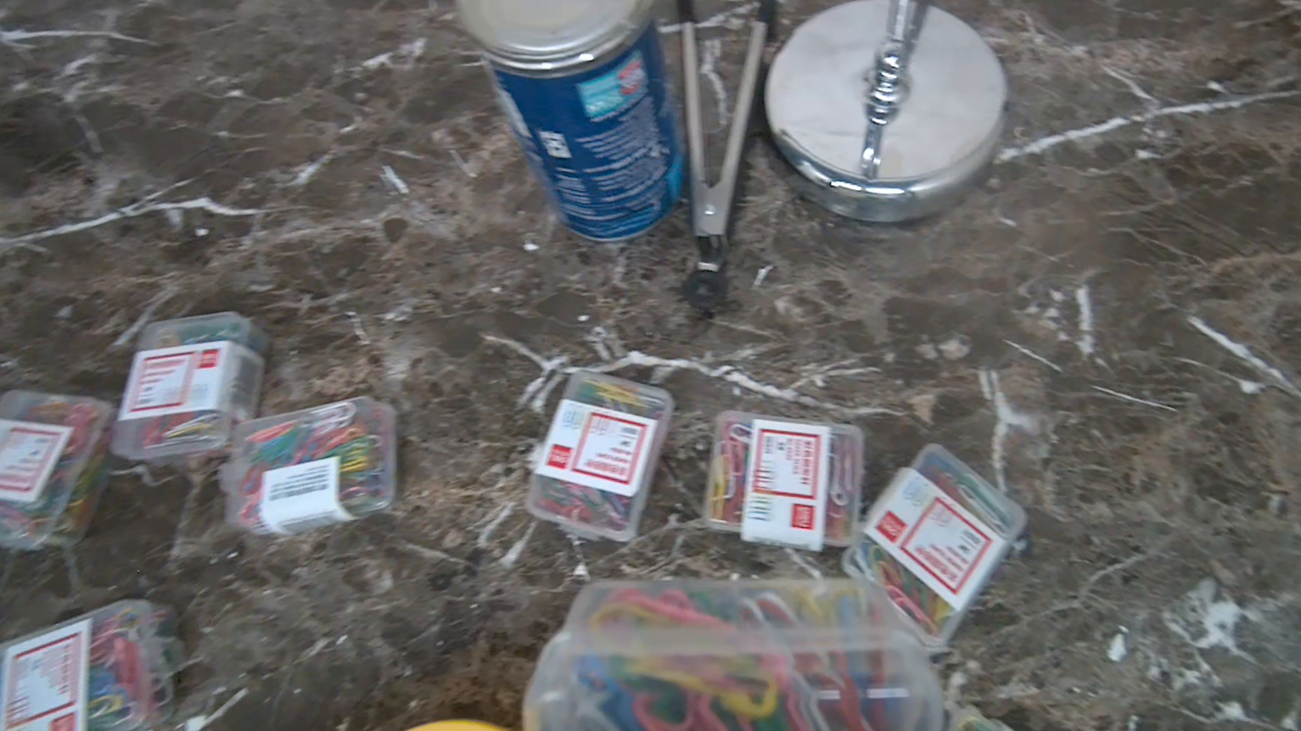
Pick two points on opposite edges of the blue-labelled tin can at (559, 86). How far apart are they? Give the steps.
Real size ≈ 7.5 cm
Endpoints: (505, 112), (658, 40)
Apparent size = √((658 − 505)² + (112 − 40)²) = 169 px
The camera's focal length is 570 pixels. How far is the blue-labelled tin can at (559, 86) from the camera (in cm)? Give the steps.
Distance = focal length × real size ÷ apparent size = 570 × 7.5 ÷ 169 = 25.3 cm
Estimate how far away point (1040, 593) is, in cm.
26.0
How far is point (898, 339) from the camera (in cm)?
30.5
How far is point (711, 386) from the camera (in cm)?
30.1
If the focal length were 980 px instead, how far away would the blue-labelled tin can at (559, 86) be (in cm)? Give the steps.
Distance = focal length × real size ÷ apparent size = 980 × 7.5 ÷ 169 = 43.5 cm
